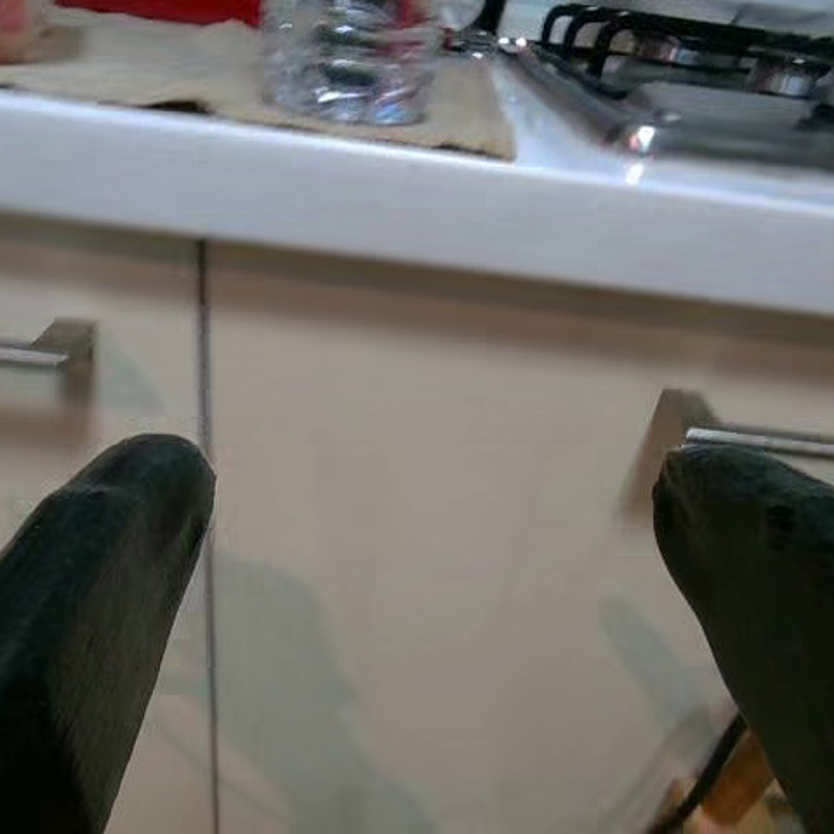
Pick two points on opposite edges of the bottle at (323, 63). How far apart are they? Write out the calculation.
Actual size ≈ 6.0 cm
Endpoints: (263, 63), (435, 63)
Apparent size = 435 - 263 = 172 px
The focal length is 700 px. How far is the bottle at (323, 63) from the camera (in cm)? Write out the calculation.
Distance = focal length * actual size / apparent size = 700 * 6.0 / 172 = 24.4 cm
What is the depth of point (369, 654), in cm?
36.3
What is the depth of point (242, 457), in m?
0.299
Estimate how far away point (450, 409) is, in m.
0.278
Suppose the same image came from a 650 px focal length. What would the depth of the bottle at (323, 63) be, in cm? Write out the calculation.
Distance = focal length * actual size / apparent size = 650 * 6.0 / 172 = 22.7 cm
